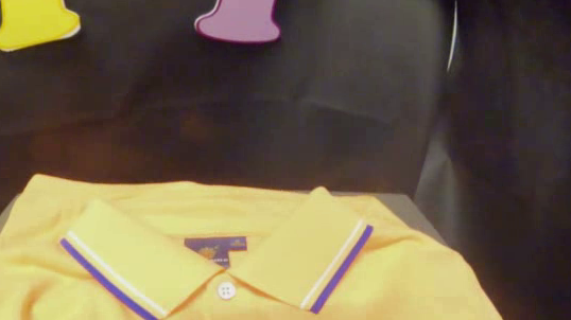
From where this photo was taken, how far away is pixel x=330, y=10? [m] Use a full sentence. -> The image puts pixel x=330, y=10 at a depth of 0.524 m.
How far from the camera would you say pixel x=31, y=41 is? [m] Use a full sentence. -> The range from the camera to pixel x=31, y=41 is 0.407 m.
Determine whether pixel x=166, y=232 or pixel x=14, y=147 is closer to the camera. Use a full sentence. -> Pixel x=166, y=232 and pixel x=14, y=147 differ in depth, and the closer of them is pixel x=166, y=232.
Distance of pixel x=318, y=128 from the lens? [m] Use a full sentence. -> Pixel x=318, y=128 sits 0.619 m from the camera.
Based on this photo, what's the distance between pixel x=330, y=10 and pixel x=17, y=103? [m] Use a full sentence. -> Pixel x=330, y=10 and pixel x=17, y=103 sit about 0.553 m from each other.
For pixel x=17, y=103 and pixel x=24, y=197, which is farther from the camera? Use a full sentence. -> Comparing pixel x=24, y=197 and pixel x=17, y=103, the more distant object is pixel x=17, y=103.
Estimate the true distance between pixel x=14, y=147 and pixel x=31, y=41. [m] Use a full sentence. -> Pixel x=31, y=41 lies at a distance from pixel x=14, y=147 of about 0.235 m.
